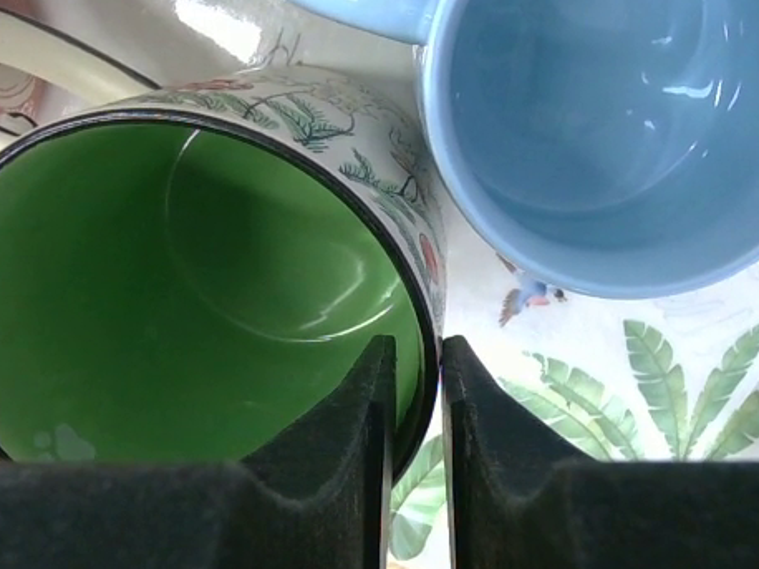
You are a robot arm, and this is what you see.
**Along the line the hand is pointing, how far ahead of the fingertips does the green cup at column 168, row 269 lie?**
~0.05 m.

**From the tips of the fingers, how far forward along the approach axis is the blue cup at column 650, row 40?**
~0.10 m.

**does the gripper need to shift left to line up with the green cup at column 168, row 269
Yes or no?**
Yes.

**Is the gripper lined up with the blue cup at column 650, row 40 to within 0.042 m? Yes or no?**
No.

